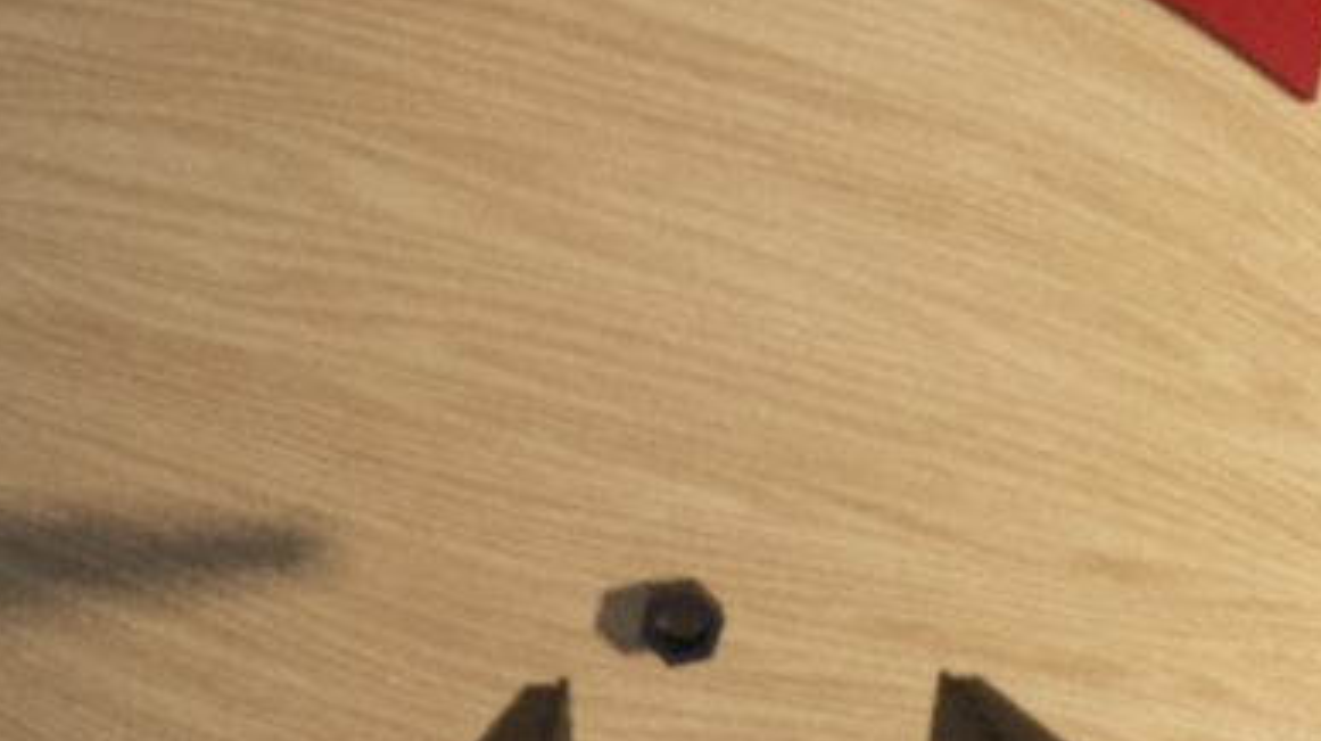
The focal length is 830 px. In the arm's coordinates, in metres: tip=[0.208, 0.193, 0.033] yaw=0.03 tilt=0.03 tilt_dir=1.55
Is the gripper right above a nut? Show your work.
Nut: pixel (687, 643)
Where the gripper would land: (717, 517)
Error right in the image ≈ -0.007 m
Error up in the image ≈ -0.027 m
Image right, in the arm's axes = (cos(yaw), sin(yaw)) = (cos(0.03), sin(0.03)) = (1.000, 0.030)
Image up, in the arm's axes = (-sin(yaw), cos(yaw)) = (-0.030, 1.000)
Move = error right · image right + error up · image up = -0.007 · (1.000, 0.030) + (-0.027) · (-0.030, 1.000) = (-0.006, -0.027) m
Goal = tip + move = (0.208, 0.193) + (-0.006, -0.027) = (0.202, 0.166) m
Length of the move = √((-0.006)² + (-0.027)²) = 0.028 m
Lined up (within 0.02 m)? 0.028 ≥ 0.02, so no
